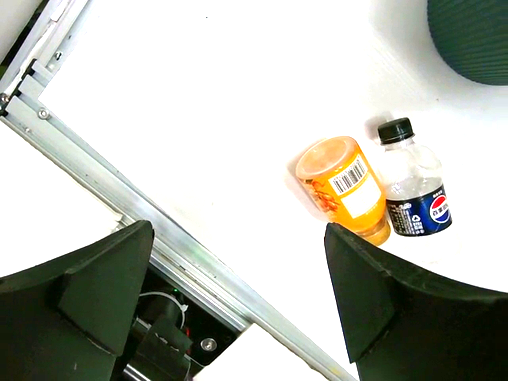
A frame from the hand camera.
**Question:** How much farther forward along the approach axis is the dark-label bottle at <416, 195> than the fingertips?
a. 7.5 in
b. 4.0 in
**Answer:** b.

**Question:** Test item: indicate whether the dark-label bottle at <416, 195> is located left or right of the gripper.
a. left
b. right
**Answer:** b.

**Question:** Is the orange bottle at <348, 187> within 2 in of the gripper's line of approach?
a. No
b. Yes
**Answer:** a.

